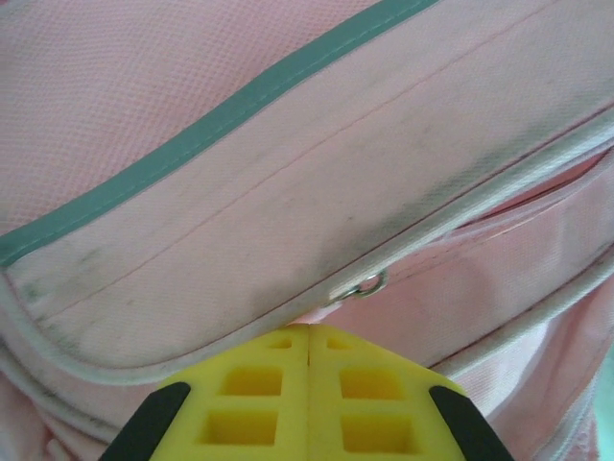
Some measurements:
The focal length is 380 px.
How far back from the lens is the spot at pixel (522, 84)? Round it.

Approximately 4 inches

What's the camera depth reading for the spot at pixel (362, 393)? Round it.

Approximately 3 inches

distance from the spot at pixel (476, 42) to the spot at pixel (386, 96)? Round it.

Approximately 1 inch

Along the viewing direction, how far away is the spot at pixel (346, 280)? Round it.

Approximately 4 inches

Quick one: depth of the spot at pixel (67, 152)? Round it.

Approximately 4 inches

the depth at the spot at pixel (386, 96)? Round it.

Approximately 4 inches

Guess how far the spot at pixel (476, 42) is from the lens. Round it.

Approximately 4 inches

